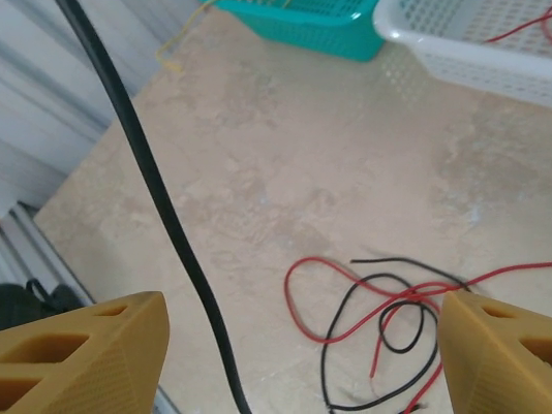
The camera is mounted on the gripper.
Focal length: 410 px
Q: How far should the end effector advance along its axis to be level with the white basket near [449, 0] (centimeters)?
A: About 41.1 cm
Q: Looking at the image, is the white basket situated on the gripper's left or right?
A: Right
Q: vertical gripper-frame offset to the white basket (centimeters)?
A: Up by 3.3 cm
